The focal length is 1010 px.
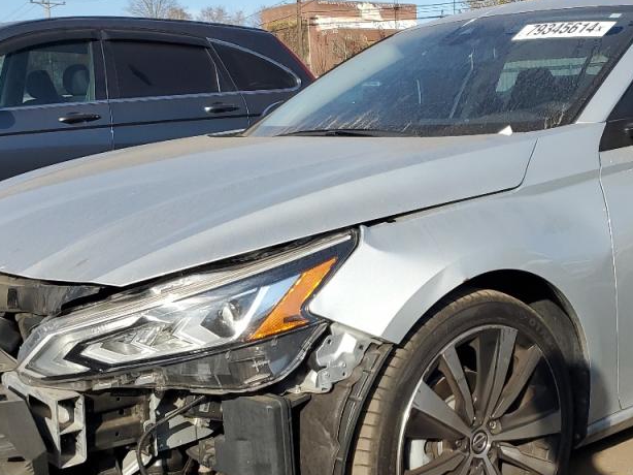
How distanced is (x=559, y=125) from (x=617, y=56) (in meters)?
0.40

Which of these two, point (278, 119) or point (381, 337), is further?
point (278, 119)

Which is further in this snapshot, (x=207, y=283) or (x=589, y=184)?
(x=589, y=184)

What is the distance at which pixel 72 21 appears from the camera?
6972 millimetres

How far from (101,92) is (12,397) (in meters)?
4.70

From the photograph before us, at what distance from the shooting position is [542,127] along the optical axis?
9.85 feet

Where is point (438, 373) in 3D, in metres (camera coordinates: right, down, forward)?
(0.32, 0.35, 2.57)

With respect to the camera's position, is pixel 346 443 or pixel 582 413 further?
pixel 582 413

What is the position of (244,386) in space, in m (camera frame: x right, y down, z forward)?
(-0.16, 0.33, 2.28)

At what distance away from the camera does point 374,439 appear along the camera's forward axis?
2.40 metres

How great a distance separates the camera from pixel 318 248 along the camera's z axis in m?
2.41

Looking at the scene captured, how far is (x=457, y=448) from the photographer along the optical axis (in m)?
2.61

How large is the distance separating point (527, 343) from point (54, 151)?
14.6 feet

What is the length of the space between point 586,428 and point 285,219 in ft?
3.94

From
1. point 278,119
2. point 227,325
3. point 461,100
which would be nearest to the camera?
point 227,325

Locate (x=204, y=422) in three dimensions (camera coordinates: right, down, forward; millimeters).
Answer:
(-261, 438, 2404)

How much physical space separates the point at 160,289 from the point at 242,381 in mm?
283

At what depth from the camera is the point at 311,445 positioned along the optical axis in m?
2.35

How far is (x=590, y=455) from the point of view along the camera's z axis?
11.7 ft

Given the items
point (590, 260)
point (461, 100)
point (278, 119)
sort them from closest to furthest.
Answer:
point (590, 260) → point (461, 100) → point (278, 119)

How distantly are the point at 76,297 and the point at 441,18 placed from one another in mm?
2434

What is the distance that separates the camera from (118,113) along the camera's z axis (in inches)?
267

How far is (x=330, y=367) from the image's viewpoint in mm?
2337
